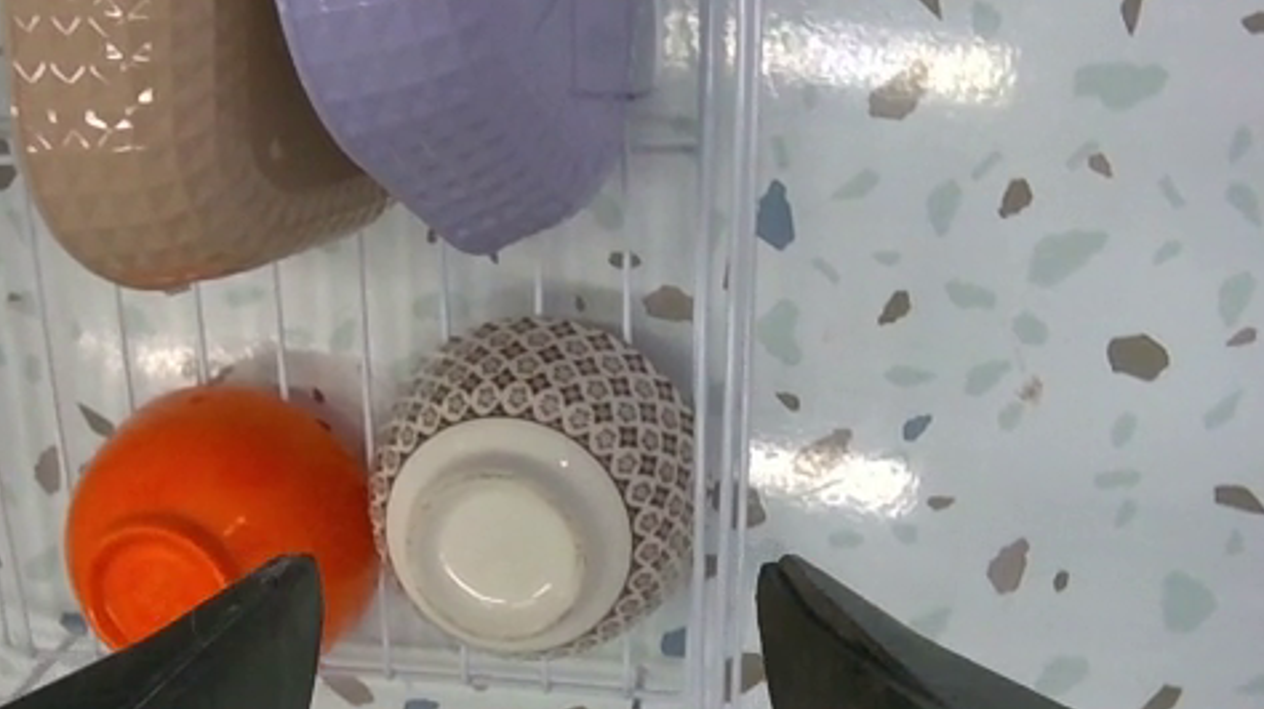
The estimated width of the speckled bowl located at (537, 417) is 9.7cm.
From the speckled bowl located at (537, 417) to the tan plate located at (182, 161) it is 12.8cm.
